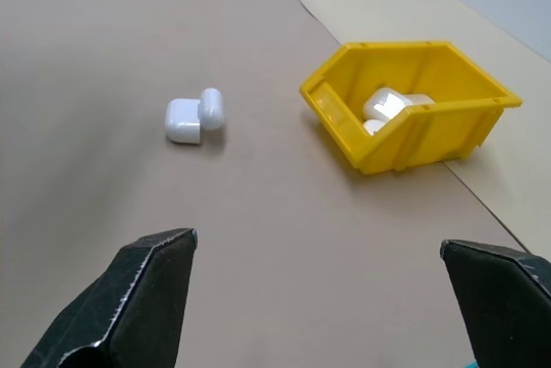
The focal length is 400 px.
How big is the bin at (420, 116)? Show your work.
Physical size ≈ 15.3 cm
Edge pixels: (348, 44), (461, 157)
Size in pixels = √((461 - 348)² + (157 - 44)²) = 160 px
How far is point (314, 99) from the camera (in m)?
0.37
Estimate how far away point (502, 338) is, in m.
0.08
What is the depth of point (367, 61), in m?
0.38
